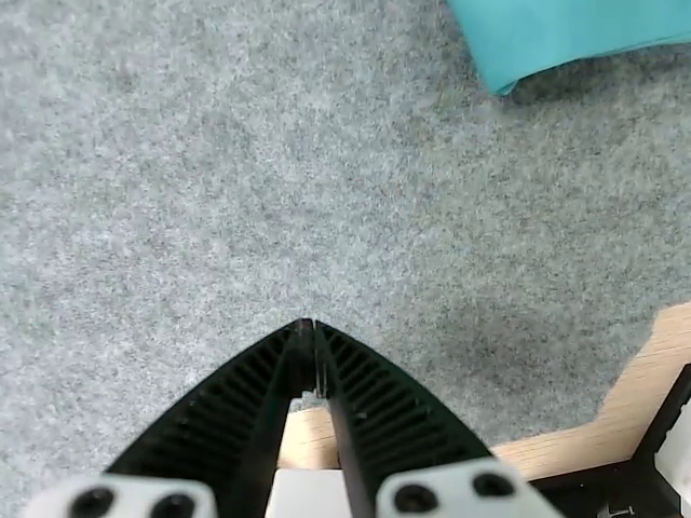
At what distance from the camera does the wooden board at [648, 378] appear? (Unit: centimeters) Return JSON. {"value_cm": 24.2}
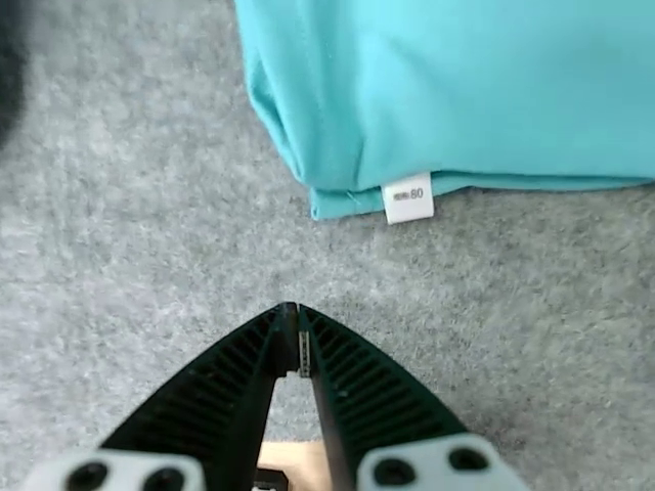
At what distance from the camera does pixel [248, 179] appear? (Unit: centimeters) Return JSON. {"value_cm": 15.0}
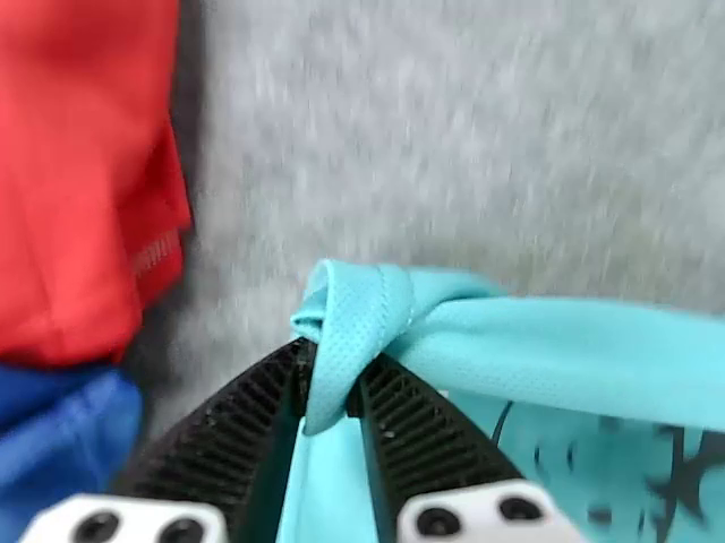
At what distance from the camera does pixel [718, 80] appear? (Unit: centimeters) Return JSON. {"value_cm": 21.6}
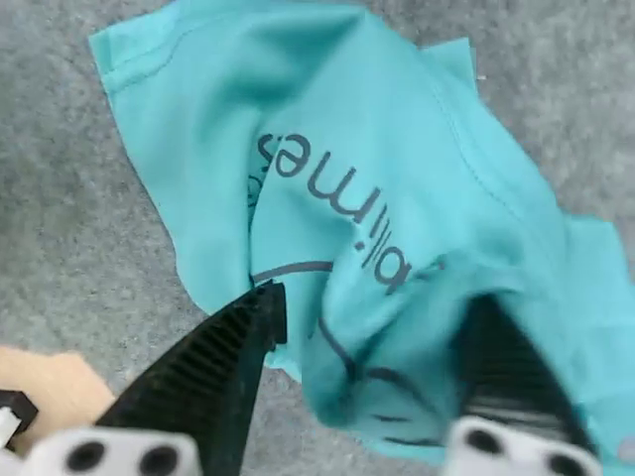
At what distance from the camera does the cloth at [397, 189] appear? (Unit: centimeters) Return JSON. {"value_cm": 13.0}
